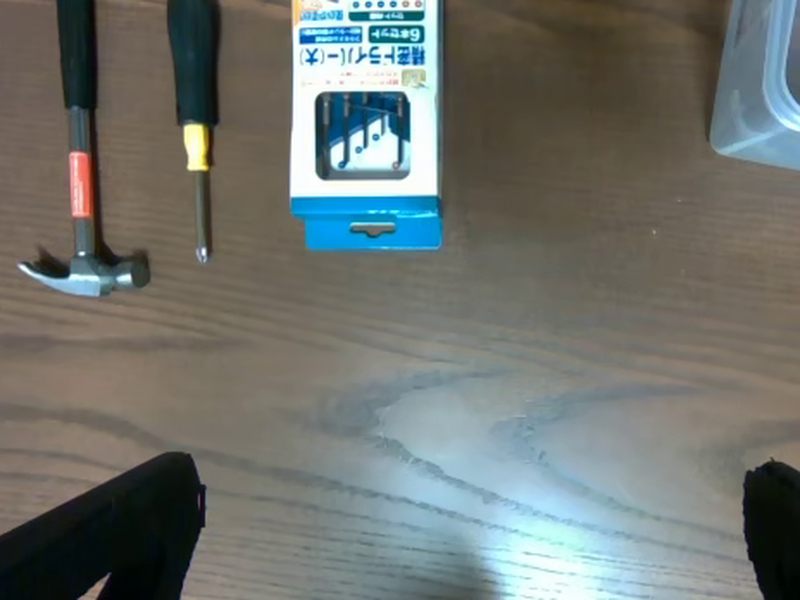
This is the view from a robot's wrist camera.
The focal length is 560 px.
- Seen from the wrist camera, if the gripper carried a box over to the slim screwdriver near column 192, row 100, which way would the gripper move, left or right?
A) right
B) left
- B) left
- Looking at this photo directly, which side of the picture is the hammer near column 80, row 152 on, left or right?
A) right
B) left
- B) left
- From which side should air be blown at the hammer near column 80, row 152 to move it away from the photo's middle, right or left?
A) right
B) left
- A) right
